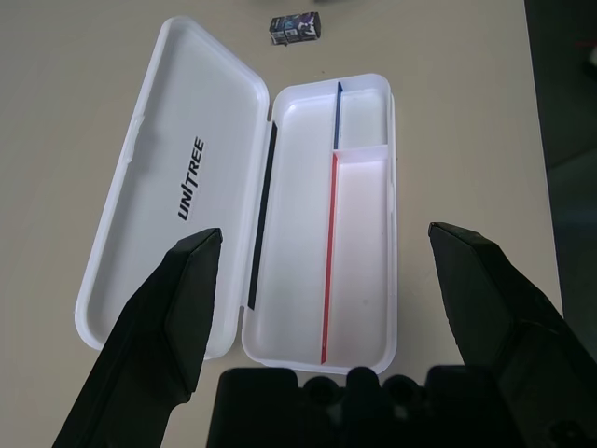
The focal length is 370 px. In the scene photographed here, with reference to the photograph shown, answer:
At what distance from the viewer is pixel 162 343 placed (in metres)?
0.081

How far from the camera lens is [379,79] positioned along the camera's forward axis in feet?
0.876

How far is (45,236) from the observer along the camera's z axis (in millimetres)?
312

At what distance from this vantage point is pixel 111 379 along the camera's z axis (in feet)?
0.227

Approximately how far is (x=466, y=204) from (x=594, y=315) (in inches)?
23.19

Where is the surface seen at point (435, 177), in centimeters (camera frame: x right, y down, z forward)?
(8.9, -3.2, 23.9)

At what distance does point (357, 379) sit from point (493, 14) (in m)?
0.314

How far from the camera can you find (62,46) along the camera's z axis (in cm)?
42.0

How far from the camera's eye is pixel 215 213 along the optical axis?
22.5 centimetres

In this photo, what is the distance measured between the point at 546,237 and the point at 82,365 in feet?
1.014

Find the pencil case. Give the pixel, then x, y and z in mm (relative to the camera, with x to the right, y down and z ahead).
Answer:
(173, 186), at (-69, -23, 202)

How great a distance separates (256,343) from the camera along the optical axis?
0.748ft

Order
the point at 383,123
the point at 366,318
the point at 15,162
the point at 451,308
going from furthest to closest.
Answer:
the point at 15,162 → the point at 383,123 → the point at 366,318 → the point at 451,308

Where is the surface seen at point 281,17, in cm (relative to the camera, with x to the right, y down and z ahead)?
(-1.5, -19.0, 32.9)

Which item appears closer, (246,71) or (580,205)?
(246,71)

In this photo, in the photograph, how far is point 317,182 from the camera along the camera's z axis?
0.257m

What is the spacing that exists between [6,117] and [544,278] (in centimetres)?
51.3
